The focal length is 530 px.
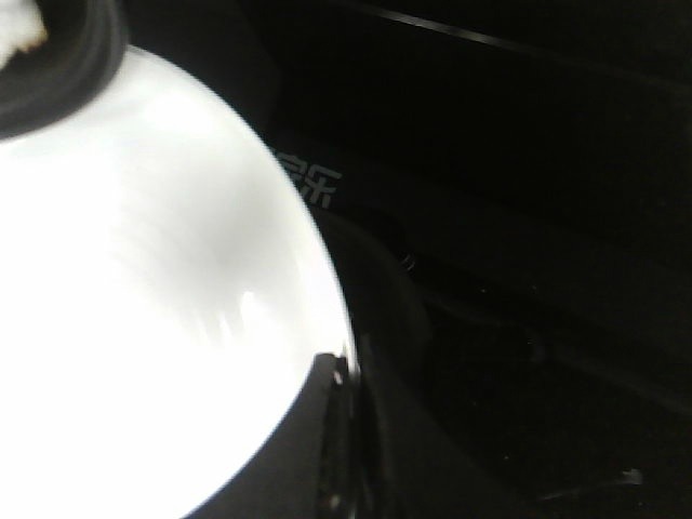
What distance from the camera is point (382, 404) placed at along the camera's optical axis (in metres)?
0.088

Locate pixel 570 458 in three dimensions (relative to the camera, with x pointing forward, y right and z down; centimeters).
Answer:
(17.4, 7.4, 6.9)

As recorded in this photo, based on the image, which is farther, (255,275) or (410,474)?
(255,275)

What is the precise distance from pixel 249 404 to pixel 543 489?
10.1cm

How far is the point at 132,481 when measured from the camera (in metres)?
0.160

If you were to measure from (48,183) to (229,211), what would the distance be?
55mm

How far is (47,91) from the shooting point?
134mm

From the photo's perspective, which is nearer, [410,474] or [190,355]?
[410,474]

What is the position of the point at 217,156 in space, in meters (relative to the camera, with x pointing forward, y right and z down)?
(0.144, -0.034, -0.024)

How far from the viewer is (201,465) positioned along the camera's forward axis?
15.5 centimetres

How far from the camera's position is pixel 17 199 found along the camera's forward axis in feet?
0.508

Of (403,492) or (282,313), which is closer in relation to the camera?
(403,492)

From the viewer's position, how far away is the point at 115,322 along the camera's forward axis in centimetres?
16.0

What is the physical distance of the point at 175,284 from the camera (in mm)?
157

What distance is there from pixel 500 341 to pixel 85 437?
13.6cm

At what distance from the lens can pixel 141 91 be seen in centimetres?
14.0

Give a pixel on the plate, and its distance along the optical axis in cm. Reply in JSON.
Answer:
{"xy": [142, 324], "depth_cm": 15.9}
